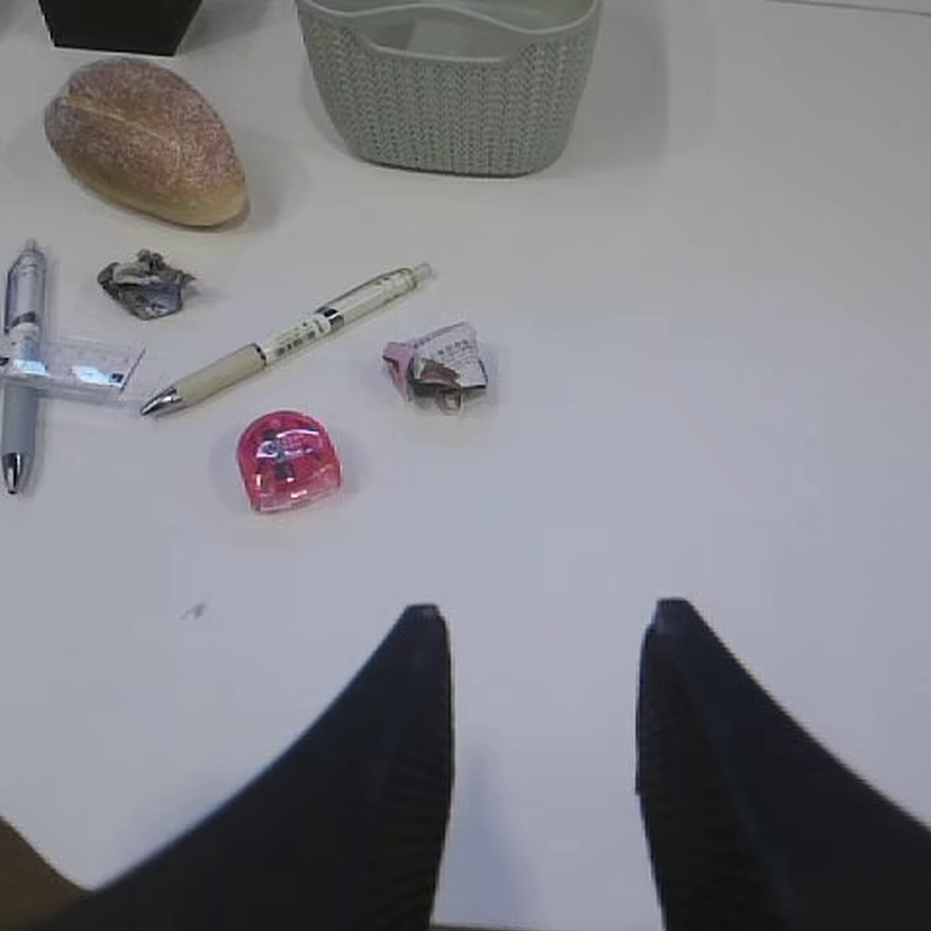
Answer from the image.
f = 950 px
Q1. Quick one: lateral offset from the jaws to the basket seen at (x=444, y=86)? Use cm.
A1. 3.9 to the left

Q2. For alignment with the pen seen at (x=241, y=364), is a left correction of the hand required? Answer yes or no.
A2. Yes

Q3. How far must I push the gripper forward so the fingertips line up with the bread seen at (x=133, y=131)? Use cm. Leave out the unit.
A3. 36.6

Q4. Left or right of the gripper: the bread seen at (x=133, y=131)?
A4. left

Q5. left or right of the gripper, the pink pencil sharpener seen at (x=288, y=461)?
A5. left

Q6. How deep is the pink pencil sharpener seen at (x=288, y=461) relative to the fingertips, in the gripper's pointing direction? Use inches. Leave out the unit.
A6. 9.5

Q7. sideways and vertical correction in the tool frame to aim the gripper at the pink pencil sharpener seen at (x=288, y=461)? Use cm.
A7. 9.5 to the left, then 9.4 down

